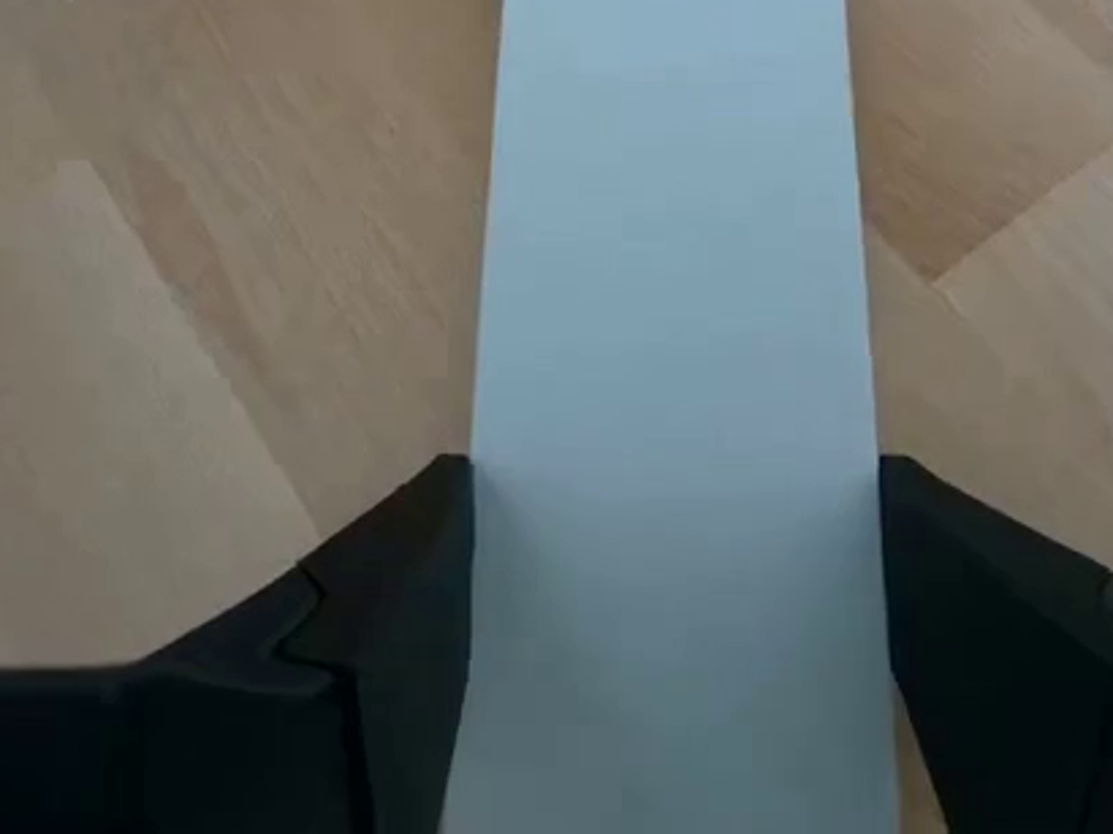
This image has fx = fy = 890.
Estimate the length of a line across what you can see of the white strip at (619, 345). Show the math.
True size ≈ 4.7 cm
Edge pixels: (481, 345), (867, 345)
Apparent size = 867 - 481 = 386 px
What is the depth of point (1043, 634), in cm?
6.8
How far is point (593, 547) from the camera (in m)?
0.10
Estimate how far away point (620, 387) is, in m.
0.11
